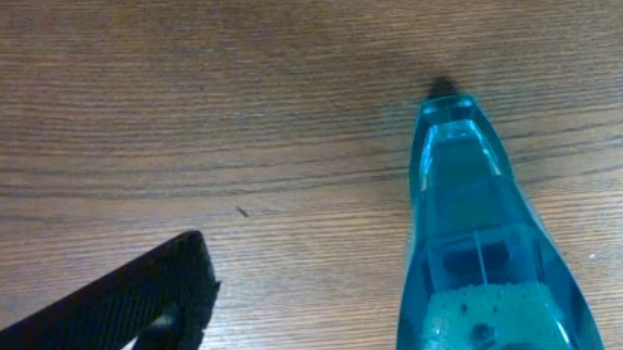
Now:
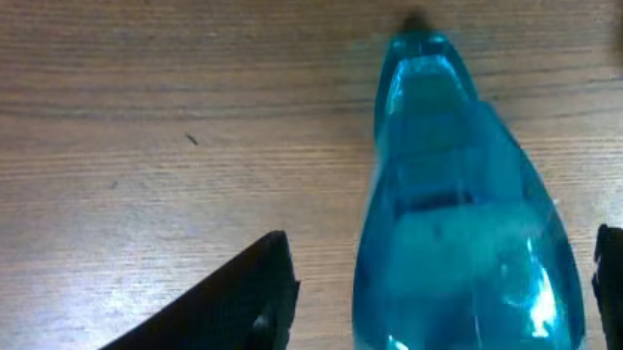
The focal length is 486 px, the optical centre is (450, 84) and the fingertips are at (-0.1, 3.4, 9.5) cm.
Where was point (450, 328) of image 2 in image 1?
out of view
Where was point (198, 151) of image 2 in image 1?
[248, 223]
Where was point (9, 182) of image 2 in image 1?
[81, 259]
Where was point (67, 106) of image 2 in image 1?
[132, 187]
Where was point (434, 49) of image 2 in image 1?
[462, 114]
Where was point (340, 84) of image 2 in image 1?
[377, 153]
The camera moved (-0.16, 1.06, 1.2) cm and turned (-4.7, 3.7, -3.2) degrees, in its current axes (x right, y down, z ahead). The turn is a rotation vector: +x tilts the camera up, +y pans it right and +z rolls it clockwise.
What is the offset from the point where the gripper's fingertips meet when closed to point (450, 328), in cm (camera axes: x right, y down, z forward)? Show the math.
In image 1: out of view, so can't triangulate
Depth: about 7.8 cm
Right of the camera = (x - centre x) * depth / focal length = (450 - 450) * 7.8 / 486 = 0.0 cm
Down from the camera = (y - centre y) * depth / focal length = (328 - 84) * 7.8 / 486 = 3.9 cm
From the fingertips = (right, down, depth) - fingertips = (0.0, 3.9, 7.8) - (-0.1, 3.4, 9.5) = (0.1, 0.5, -1.7) cm
Between the fingers? yes
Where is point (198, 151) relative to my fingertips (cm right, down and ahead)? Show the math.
In image 1: (248, 223)
Lens distortion: small
With the camera's turn undone = (248, 223) rotated by (4.7, -3.7, 3.2) degrees = (208, 172)
Disparity in y = 172 - 151 = 21 px
Pixels from centre = 172 - 84 = 88 px
Depth = (focal length * move down - pixels from centre * move ahead) / disparity = (486 * 1.06 - 88 * 1.2) / 21 = (515.16 - 105.6) / 21 = 409.56 / 21 = 19.5 cm
Right of the camera = (x - centre x) * depth / focal length = (198 - 450) * 19.5 / 486 = -10.1 cm
Down from the camera = (y - centre y) * depth / focal length = (151 - 84) * 19.5 / 486 = 2.7 cm
From the fingertips = (right, down, depth) - fingertips = (-10.1, 2.7, 19.5) - (-0.1, 3.4, 9.5) = (-10.0, -0.7, 10.0) cm
Between the fingers? no
